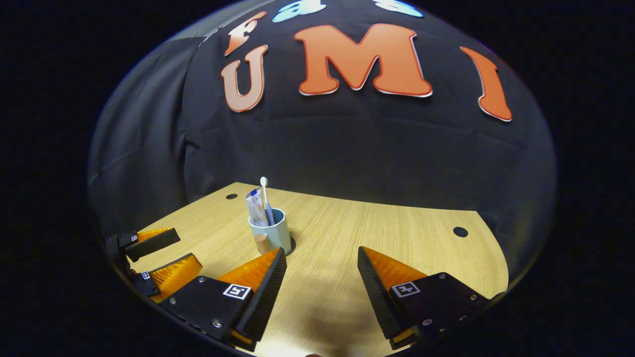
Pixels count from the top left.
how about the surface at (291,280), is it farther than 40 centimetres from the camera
no

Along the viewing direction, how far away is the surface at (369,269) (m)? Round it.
0.10

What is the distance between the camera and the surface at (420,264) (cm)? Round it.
27

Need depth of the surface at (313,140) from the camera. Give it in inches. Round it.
21

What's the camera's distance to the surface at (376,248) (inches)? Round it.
14

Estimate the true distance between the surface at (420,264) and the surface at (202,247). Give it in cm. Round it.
59

